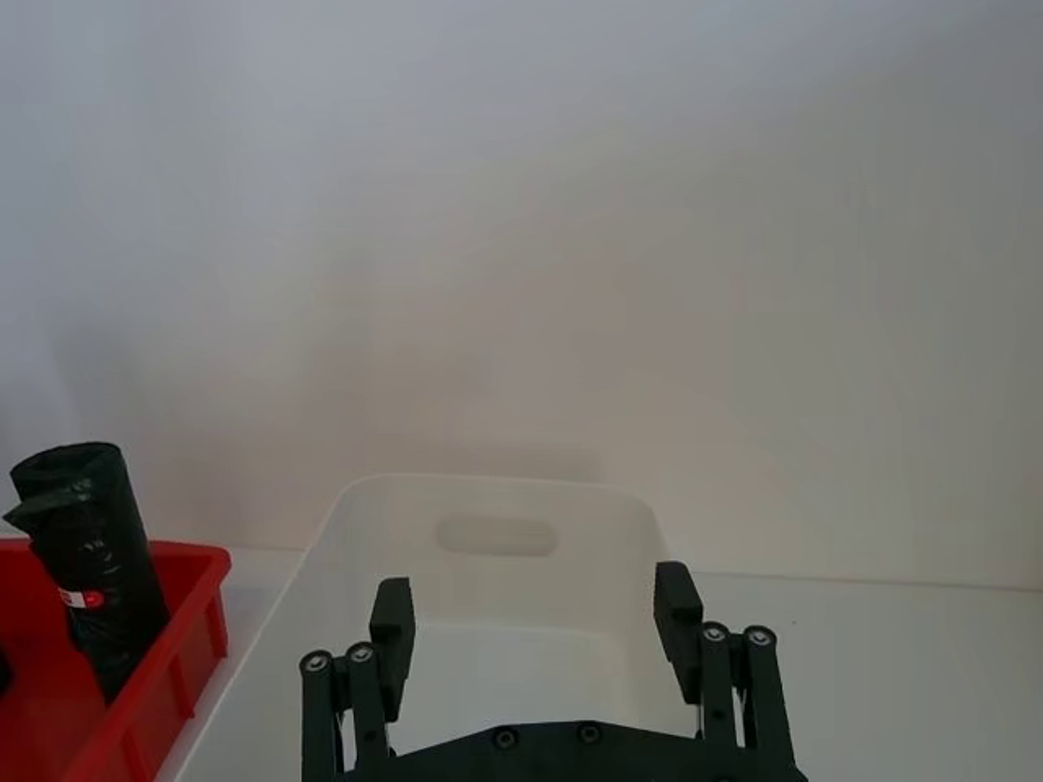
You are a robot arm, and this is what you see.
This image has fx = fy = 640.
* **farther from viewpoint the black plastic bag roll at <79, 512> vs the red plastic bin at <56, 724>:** The red plastic bin.
